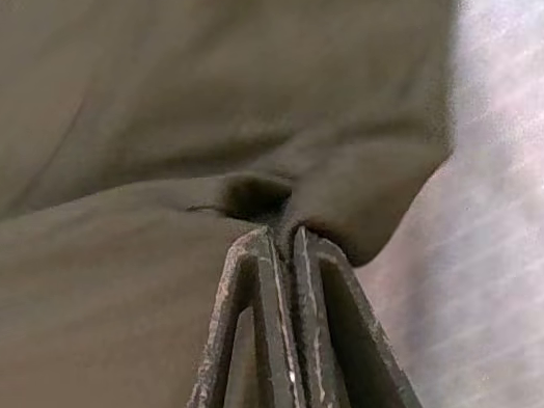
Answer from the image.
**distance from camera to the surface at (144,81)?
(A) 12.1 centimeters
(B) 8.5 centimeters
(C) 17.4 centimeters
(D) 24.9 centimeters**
C

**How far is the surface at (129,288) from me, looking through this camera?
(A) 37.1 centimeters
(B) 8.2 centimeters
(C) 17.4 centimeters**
C

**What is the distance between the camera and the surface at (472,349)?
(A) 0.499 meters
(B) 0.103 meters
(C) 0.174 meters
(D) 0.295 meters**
C

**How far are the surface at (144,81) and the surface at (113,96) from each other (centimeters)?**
1.0 centimeters.

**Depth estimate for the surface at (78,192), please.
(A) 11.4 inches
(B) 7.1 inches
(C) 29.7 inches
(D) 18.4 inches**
B

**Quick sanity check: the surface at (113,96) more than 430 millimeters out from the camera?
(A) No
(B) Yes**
A

